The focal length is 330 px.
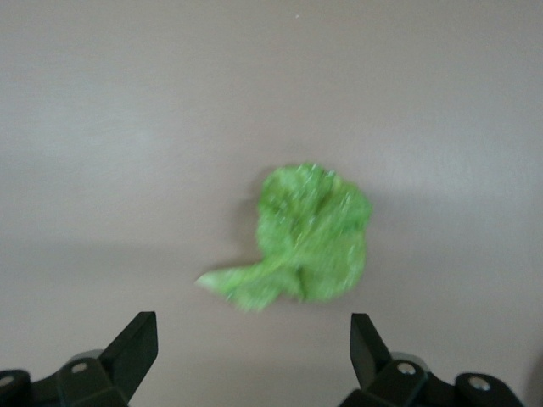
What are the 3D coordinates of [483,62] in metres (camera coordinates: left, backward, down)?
(-0.202, -0.315, -0.140)

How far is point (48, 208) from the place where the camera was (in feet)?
0.938

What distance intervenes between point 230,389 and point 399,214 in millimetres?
241

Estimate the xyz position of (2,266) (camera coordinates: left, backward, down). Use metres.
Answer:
(0.239, -0.287, 0.052)

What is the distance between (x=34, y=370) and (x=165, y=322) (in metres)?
0.125

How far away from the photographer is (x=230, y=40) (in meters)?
0.288

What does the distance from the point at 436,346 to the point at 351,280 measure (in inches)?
5.11

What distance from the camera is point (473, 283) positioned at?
1.116 feet

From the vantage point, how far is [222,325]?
0.315 meters

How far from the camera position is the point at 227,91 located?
0.292m

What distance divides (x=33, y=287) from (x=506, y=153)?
1.535 feet

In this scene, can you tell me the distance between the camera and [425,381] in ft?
0.323

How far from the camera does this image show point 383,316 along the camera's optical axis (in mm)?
333

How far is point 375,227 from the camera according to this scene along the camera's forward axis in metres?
0.322

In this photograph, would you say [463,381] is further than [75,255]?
No

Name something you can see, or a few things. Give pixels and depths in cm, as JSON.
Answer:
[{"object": "leaf", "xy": [314, 237], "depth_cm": 30.4}]

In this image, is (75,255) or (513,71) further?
(513,71)

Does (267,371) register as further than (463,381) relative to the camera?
Yes
